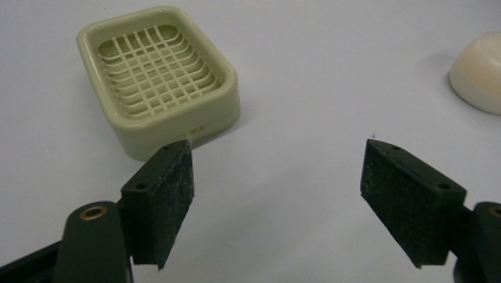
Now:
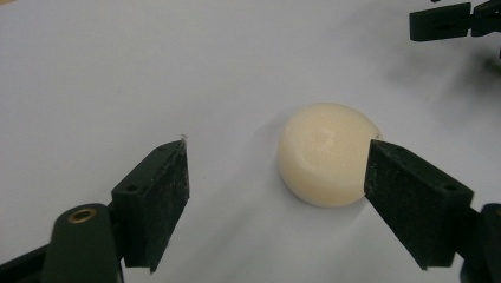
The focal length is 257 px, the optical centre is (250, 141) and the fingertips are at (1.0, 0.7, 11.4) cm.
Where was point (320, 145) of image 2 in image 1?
out of view
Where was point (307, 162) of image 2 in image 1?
[497, 62]
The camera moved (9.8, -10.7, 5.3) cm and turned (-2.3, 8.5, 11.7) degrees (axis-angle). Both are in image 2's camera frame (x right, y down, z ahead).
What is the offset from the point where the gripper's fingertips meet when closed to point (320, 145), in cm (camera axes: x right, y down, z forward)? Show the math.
Match in image 1: out of view, so can't triangulate
Depth by eye ≈ 15.3 cm
Right of the camera = (x − centre x) × depth / focal length = (320 − 250) × 15.3 / 257 = 4.2 cm
Down from the camera = (y − centre y) × depth / focal length = (145 − 141) × 15.3 / 257 = 0.2 cm
From the fingertips = (right, down, depth) − fingertips = (4.2, 0.2, 15.3) − (1.0, 0.7, 11.4) = (3.2, -0.5, 3.9) cm
Would closing now pinch that exact spot? no
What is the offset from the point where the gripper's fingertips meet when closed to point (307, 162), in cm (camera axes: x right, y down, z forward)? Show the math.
Match in image 1: (497, 62)
Lens distortion: small
Without the rotation = (497, 62) rotated by (2.3, -8.5, -11.7) degrees = (417, 20)
Disparity in y = 20 − 162 = -142 px
Pixels from centre = 20 − 141 = -121 px
Depth = (focal length × move down − pixels from centre × move ahead) / disparity = (257 × (-10.7) − (-121) × 5.3) / (-142) = (-2749.9 − (-641.3)) / (-142) = -2108.6 / (-142) = 14.8 cm
Right of the camera = (x − centre x) × depth / focal length = (307 − 250) × 14.8 / 257 = 3.3 cm
Down from the camera = (y − centre y) × depth / focal length = (162 − 141) × 14.8 / 257 = 1.2 cm
From the fingertips = (right, down, depth) − fingertips = (3.3, 1.2, 14.8) − (1.0, 0.7, 11.4) = (2.3, 0.5, 3.4) cm
Would closing now pinch that exact spot? no
